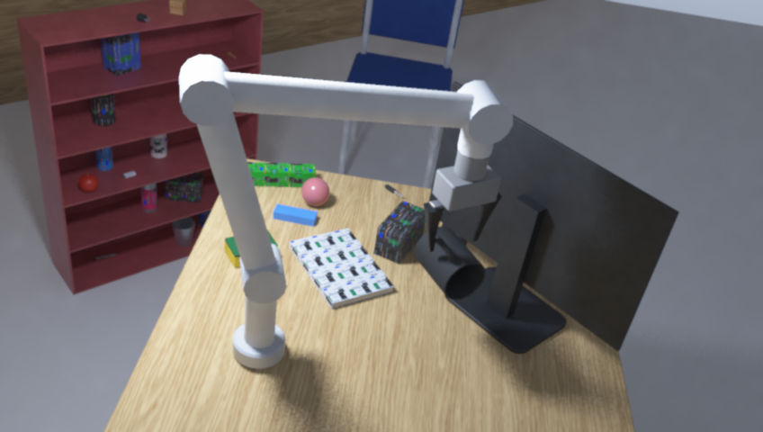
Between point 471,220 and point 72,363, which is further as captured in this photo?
point 72,363

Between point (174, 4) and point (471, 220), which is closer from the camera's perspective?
point (471, 220)

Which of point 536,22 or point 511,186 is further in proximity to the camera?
point 536,22

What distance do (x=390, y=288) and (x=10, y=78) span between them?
2.756 m

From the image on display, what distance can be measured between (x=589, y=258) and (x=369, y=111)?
525 millimetres

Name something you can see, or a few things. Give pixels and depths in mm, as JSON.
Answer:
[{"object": "box", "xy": [399, 232], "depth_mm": 1693}, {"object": "block", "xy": [295, 215], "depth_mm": 1787}]

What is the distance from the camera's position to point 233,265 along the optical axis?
1.646m

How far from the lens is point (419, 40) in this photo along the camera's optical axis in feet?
11.464

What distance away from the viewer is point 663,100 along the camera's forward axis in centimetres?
466.7

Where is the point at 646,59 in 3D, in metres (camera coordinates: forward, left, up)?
(5.140, -1.724, 1.016)

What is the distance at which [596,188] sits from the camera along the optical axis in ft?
4.492

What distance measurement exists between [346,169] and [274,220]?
183.3 centimetres

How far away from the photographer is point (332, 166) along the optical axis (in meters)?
3.620

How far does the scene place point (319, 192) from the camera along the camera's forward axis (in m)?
1.818

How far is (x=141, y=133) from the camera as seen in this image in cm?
258.5

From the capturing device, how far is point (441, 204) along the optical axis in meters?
1.326

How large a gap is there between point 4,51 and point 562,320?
298.6 centimetres

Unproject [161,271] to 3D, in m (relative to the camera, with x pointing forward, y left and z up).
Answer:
(2.894, 0.806, -0.203)
